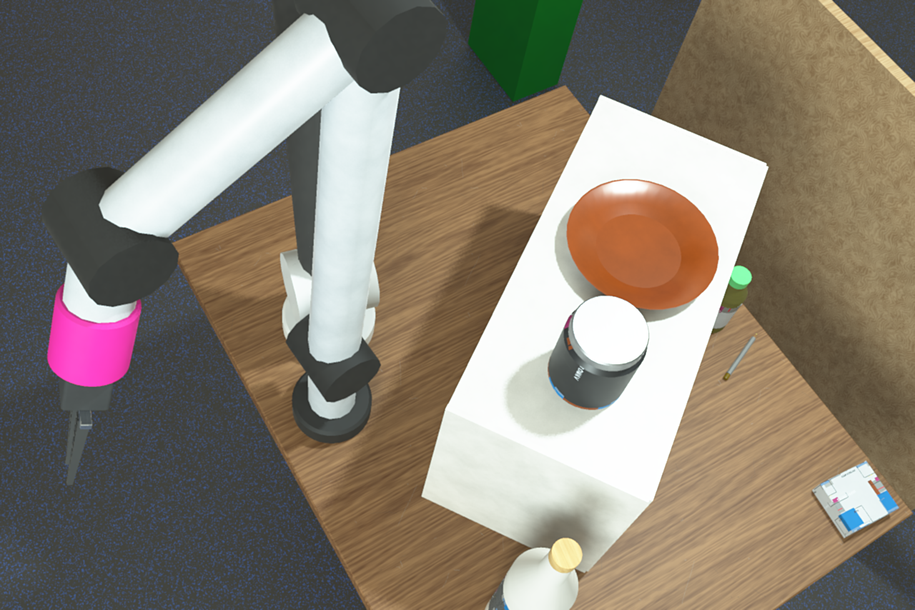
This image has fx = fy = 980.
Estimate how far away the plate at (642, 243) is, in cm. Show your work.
Actual span ≈ 18.1 cm
Endpoints: (570, 214), (715, 272)
Span in pixels = √((715 − 570)² + (272 − 214)²) = 156 px
Depth = focal length × actual span ÷ span in pixels = 980 × 18.1 ÷ 156 = 113.7 cm
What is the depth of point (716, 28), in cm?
170.0
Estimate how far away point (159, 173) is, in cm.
76.7
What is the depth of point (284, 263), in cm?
125.4
